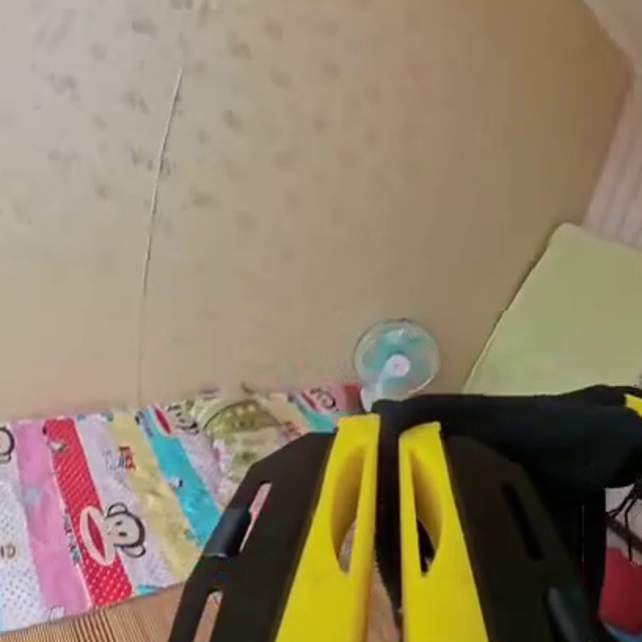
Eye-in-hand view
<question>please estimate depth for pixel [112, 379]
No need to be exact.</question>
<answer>approx. 1.41 meters</answer>
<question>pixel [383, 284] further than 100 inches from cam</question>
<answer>no</answer>
